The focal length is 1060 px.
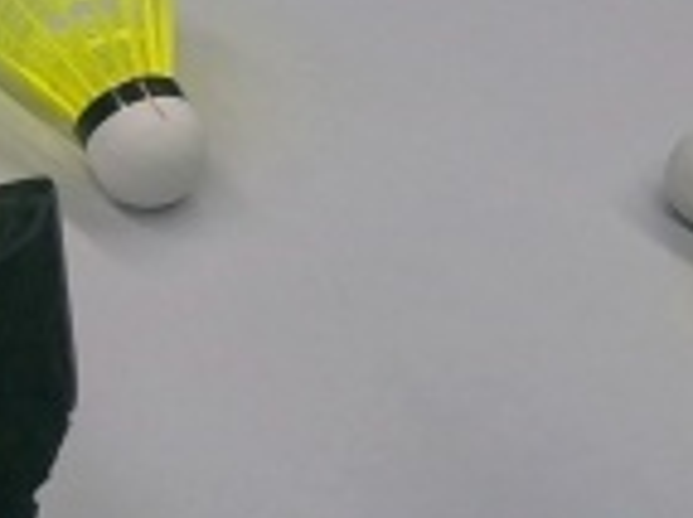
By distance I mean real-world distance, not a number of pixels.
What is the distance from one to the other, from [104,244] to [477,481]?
96 millimetres

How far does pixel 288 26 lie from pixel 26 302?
243 mm

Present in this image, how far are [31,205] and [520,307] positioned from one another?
17.0cm

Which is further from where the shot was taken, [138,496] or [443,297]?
[443,297]

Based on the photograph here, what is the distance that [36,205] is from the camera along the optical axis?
0.086 meters

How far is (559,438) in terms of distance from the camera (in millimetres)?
217

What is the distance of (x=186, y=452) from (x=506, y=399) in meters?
0.066

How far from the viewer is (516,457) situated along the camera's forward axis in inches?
8.32

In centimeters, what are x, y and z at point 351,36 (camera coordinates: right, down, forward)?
(0.2, -6.8, 31.6)

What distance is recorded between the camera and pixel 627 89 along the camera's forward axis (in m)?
0.317

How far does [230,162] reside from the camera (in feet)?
0.868

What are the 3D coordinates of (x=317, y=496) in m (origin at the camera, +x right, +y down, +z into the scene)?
(-0.005, 0.043, 0.199)

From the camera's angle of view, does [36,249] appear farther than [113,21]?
No

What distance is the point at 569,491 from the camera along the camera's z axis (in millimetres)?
208

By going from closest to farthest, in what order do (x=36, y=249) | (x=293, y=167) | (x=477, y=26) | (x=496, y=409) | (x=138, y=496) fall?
(x=36, y=249)
(x=138, y=496)
(x=496, y=409)
(x=293, y=167)
(x=477, y=26)

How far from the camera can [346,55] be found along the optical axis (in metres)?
0.306

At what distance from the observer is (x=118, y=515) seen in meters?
0.191

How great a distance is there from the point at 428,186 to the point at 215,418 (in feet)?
0.297

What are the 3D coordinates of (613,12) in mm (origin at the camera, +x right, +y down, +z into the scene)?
(92, -85, 351)

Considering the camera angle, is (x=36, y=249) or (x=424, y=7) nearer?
(x=36, y=249)

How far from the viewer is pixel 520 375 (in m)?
0.227

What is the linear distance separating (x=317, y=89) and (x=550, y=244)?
8.0cm

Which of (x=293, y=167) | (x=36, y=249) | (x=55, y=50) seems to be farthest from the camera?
(x=293, y=167)
